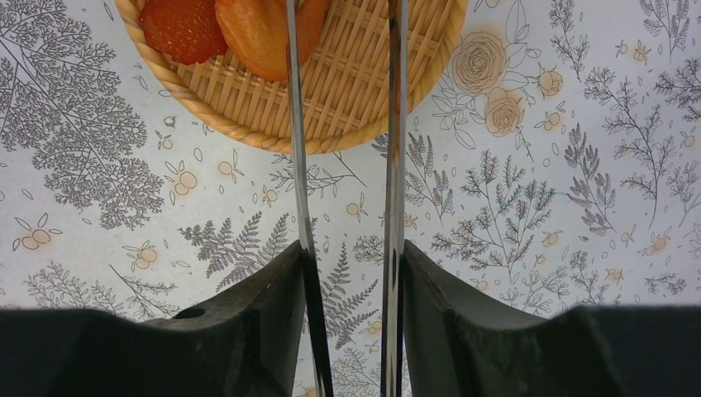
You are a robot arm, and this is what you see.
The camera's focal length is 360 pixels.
Tell me whether the flat orange woven plate at 248,136 sits left of the fingers. Return JSON.
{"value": true}

How far away from the viewer does the orange toy food chunks at 264,25 sit (centimeters)? Return JSON.
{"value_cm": 16.8}

Camera-to-flat orange woven plate at 248,136 range (centimeters)? Return JSON.
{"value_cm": 19.7}

